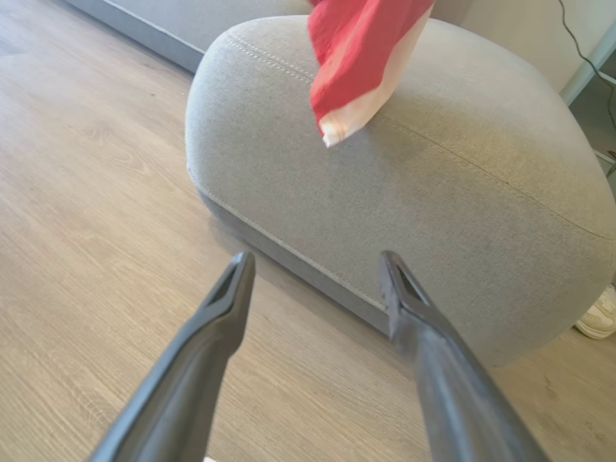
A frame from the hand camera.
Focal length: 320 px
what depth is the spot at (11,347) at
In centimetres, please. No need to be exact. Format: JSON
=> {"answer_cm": 39}
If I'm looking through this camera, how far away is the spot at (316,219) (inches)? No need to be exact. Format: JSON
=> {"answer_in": 16}
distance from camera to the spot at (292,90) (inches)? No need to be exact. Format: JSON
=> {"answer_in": 14}
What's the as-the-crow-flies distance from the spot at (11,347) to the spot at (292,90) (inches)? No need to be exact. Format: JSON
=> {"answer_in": 18}
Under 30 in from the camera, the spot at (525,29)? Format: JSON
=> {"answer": false}
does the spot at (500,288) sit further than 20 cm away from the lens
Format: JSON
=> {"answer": true}
